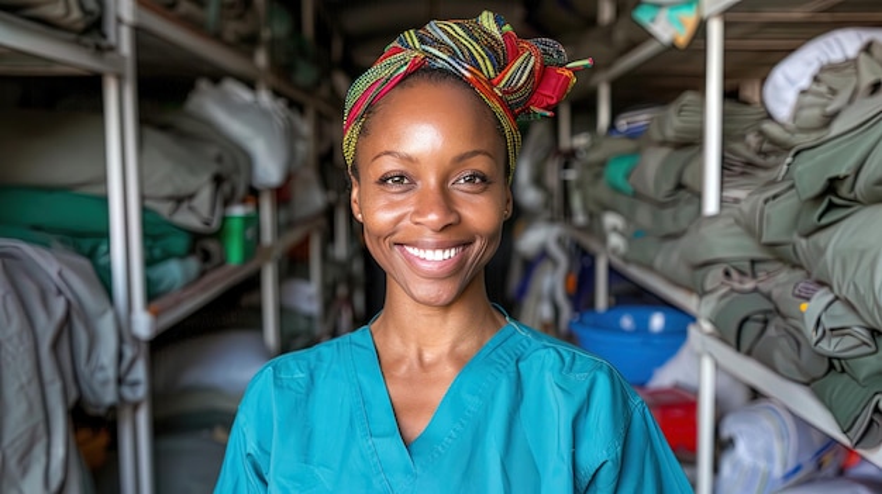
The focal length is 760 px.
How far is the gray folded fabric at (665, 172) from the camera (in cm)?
190.1
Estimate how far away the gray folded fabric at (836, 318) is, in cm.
98.7
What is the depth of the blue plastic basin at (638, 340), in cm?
210.4
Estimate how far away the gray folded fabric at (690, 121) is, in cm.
176.2
